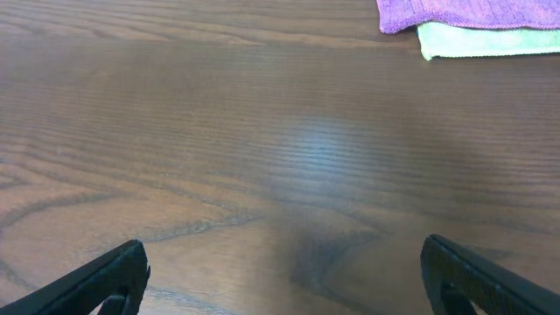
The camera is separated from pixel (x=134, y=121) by two hundred fifty-two millimetres.
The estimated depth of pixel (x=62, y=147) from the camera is two hundred forty-three millimetres.
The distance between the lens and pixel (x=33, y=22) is three hundred forty-five millimetres.
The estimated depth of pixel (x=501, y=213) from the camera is one hundred eighty-six millimetres.
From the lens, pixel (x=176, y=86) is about two hundred seventy millimetres away.
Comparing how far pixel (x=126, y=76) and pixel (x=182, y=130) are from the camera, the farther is pixel (x=126, y=76).
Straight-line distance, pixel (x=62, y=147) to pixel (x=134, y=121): sixty-four millimetres.
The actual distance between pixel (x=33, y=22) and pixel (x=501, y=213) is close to five hundred sixteen millimetres.
